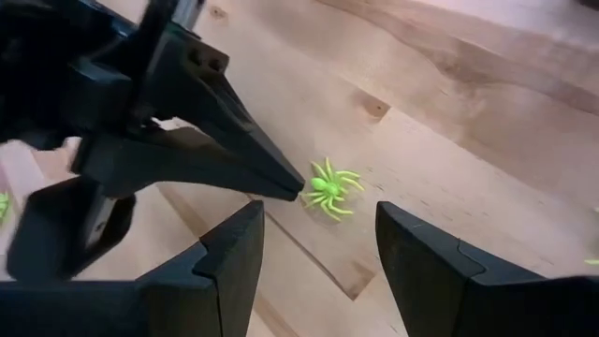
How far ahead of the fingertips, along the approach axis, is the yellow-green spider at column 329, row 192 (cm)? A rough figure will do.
5 cm.
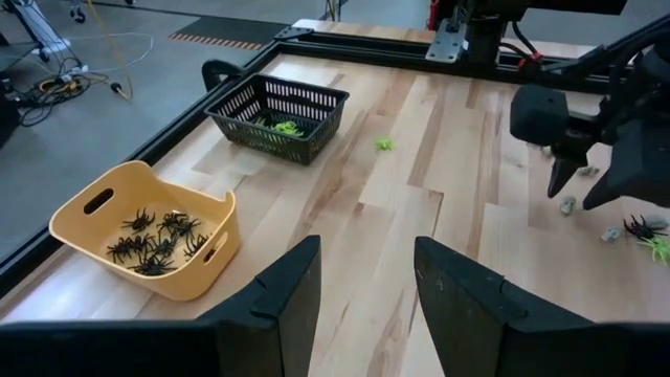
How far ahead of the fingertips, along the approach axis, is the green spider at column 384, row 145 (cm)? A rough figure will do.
34 cm.
